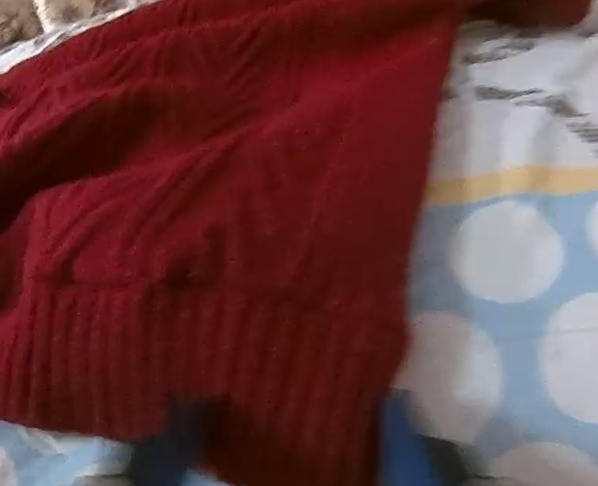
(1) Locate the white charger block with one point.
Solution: not found
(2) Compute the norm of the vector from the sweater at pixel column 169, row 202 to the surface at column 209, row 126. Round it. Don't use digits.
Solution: seven centimetres
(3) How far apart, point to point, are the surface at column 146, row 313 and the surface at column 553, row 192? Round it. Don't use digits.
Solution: seventeen centimetres
